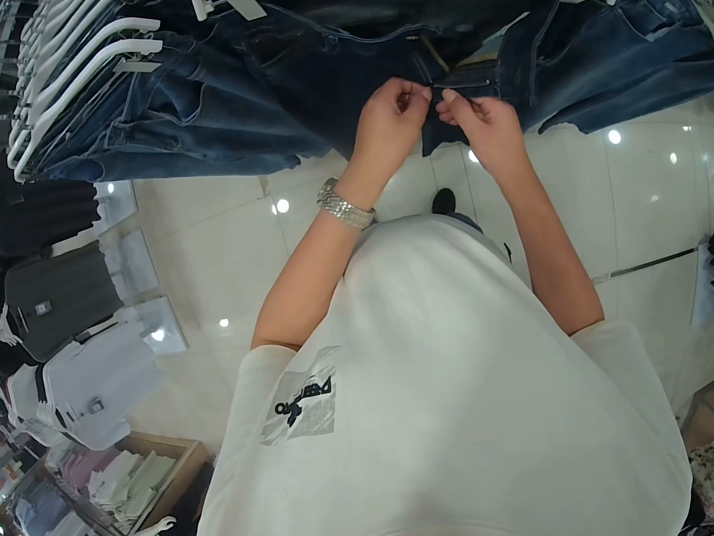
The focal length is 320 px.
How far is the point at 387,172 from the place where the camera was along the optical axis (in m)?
0.33

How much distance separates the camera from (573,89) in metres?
0.48

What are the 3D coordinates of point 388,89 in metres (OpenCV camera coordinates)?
(0.033, -0.204, 0.323)

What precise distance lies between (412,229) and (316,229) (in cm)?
11.9

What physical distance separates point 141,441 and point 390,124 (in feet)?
9.83

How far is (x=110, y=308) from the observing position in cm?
136.4

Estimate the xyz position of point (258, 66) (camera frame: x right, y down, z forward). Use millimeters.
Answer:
(-115, -226, 295)

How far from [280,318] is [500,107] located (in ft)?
1.13

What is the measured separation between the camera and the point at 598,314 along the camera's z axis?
33.1 centimetres

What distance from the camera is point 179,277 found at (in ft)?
5.84

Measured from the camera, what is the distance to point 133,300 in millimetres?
1861

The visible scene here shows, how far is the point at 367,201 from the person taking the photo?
1.125 feet

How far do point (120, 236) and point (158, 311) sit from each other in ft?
1.88

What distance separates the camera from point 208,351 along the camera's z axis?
184.8 centimetres

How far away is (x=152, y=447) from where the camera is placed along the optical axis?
2064 mm

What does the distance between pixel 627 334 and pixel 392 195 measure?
4.388ft

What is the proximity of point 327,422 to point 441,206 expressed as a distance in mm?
1332

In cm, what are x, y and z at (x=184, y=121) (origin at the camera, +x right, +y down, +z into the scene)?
(-25.3, -21.0, 37.8)
